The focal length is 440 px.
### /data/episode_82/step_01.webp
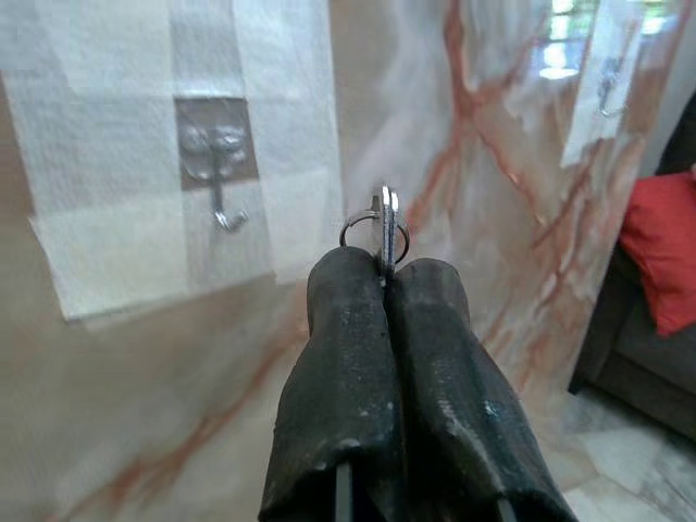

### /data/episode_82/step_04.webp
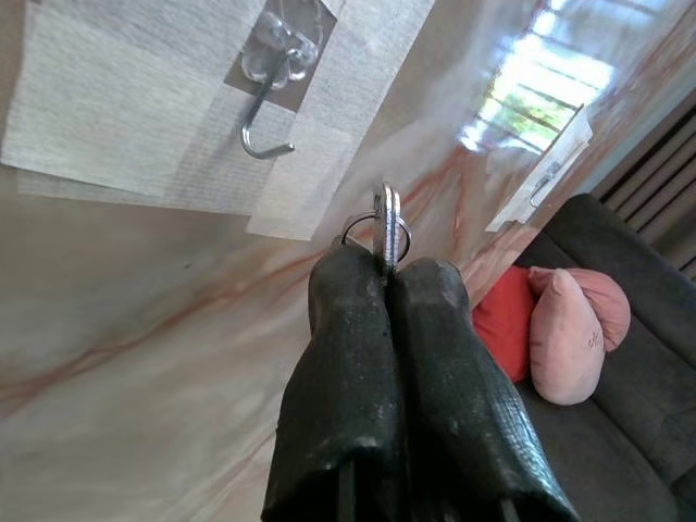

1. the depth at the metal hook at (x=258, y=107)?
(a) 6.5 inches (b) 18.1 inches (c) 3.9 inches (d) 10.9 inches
c
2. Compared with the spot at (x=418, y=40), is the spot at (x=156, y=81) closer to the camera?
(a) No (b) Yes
b
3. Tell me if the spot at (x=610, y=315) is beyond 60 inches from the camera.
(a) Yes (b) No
b
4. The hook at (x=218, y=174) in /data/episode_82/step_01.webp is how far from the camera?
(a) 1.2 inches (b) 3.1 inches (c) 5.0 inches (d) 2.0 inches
c
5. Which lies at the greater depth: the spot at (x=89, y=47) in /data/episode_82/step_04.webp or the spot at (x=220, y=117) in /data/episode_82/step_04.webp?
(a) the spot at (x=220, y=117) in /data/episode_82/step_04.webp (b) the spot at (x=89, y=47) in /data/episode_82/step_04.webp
a
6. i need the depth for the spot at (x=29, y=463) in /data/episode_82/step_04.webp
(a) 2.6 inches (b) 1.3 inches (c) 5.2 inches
c
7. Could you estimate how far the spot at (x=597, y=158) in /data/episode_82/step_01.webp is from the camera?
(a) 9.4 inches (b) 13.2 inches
b
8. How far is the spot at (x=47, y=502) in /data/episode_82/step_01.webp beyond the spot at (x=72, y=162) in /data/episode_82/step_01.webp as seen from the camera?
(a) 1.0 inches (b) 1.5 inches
a
